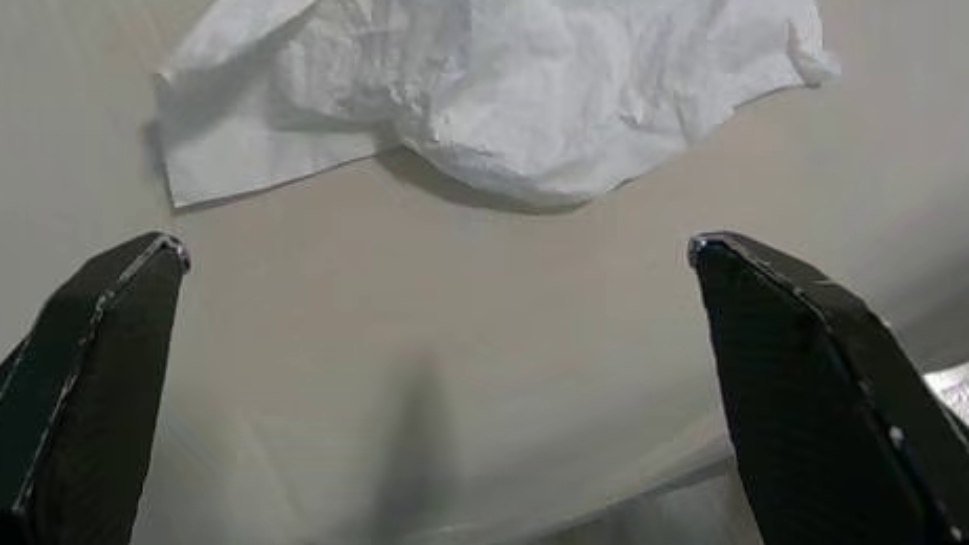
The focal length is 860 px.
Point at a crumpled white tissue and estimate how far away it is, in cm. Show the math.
Pixel: (519, 59)
Edge pixels: (190, 31), (821, 35)
Size in pixels = sqrt((821 - 190)^2 + (35 - 31)^2) = 631 px
Real size: about 15.0 cm
Distance from the camera = focal length * real size / size in pixels = 860 * 15.0 / 631 = 20.4 cm
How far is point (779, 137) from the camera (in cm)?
20.0
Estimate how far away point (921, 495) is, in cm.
6.5
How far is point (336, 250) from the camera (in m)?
0.223
